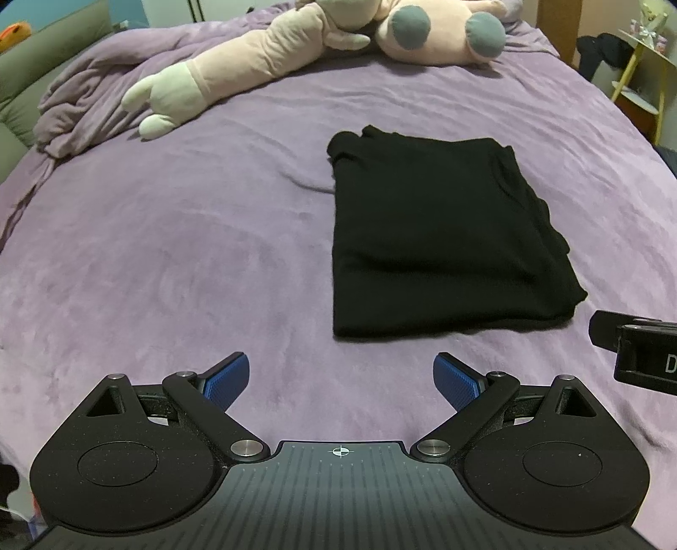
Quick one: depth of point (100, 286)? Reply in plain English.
About 316 mm from the camera.
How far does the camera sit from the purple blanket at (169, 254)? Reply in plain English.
The purple blanket at (169, 254) sits about 330 mm away.
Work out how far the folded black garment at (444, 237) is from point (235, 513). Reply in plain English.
I get 255 mm.
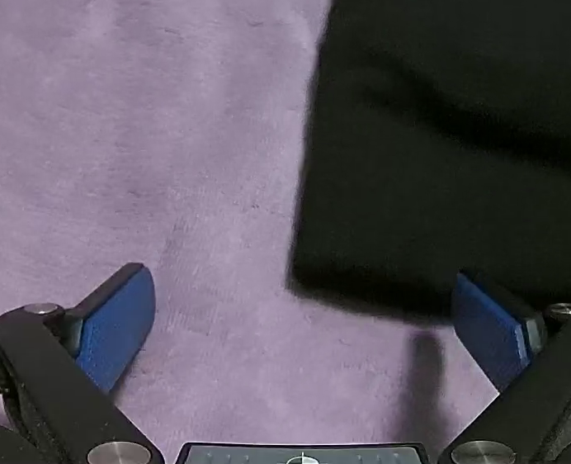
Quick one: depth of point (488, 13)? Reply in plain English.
About 198 mm from the camera.
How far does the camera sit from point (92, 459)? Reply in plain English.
Point (92, 459) sits about 65 mm away.
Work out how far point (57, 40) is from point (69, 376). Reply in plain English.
I get 158 mm.
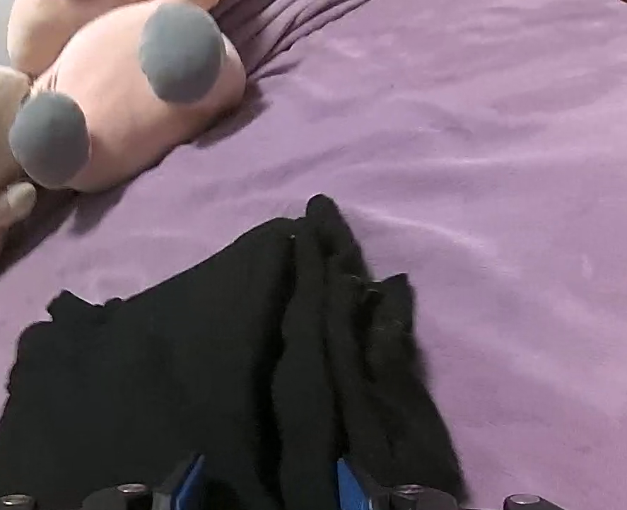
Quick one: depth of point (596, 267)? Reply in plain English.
About 195 mm from the camera.
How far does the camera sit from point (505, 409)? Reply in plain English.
Point (505, 409) sits about 168 mm away.
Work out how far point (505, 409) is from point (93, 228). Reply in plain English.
I get 479 mm.
